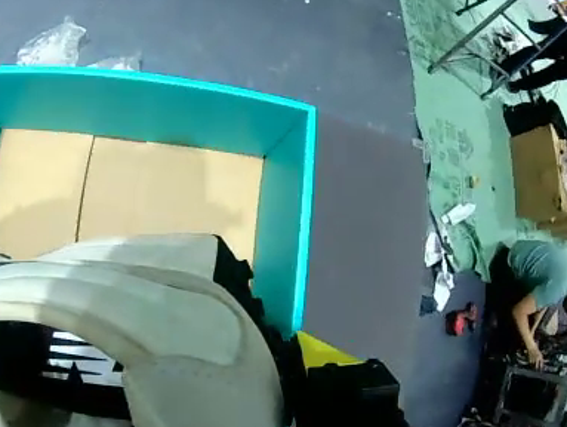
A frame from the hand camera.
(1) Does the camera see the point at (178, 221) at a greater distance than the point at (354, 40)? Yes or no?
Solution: No.
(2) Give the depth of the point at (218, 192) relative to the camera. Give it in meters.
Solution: About 0.36 metres.
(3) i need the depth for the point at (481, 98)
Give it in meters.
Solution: About 1.81 metres.
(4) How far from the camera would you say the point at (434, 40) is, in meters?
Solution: About 1.72 metres.
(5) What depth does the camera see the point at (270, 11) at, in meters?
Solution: About 1.32 metres.
